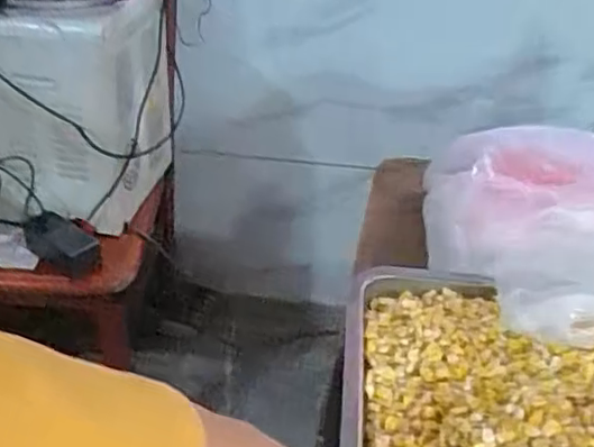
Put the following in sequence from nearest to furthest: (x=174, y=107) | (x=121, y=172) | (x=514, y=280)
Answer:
1. (x=514, y=280)
2. (x=121, y=172)
3. (x=174, y=107)

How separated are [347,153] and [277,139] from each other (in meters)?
0.142

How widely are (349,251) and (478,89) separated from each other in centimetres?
41.9

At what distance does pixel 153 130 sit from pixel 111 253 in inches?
8.61

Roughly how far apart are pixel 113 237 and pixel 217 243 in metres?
0.514

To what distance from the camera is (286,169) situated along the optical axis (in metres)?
1.394

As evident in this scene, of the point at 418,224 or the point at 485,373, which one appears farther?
the point at 418,224

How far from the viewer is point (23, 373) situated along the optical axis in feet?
0.763

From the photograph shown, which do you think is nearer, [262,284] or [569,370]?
[569,370]

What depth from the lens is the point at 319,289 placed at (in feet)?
5.229

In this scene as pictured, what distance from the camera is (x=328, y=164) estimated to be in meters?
1.410

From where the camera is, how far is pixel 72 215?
1.080 m

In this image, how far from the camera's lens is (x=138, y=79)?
3.545 feet

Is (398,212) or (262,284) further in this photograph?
(262,284)

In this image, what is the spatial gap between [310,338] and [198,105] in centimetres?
56.9

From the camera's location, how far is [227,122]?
4.407ft

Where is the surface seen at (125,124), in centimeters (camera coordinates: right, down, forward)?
(-25.8, -14.9, 106.4)

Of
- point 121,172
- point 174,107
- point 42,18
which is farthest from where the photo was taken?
point 174,107

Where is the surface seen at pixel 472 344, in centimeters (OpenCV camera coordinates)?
(14.0, 9.6, 57.0)

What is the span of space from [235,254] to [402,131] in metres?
0.478

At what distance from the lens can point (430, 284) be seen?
633 mm

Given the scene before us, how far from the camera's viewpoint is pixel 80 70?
3.179 ft

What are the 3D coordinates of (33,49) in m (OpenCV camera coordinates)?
(-0.353, -0.232, 0.945)
